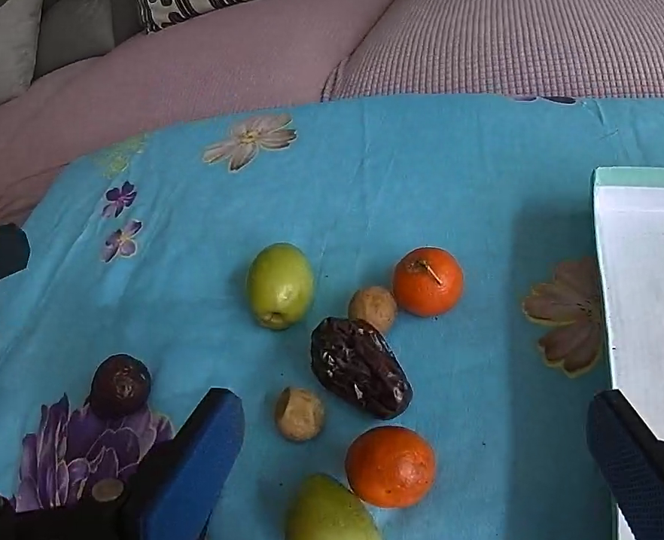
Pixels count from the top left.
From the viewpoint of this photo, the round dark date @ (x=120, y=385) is 23 centimetres away.
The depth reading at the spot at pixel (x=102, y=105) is 64 centimetres.
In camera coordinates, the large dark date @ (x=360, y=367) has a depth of 20 centimetres.
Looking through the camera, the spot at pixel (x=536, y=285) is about 22 centimetres away.
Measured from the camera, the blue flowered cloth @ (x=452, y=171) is 30 centimetres away.
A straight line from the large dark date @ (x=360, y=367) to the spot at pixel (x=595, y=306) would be 12 centimetres long.
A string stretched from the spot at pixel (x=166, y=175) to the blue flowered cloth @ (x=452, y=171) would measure 25 centimetres.
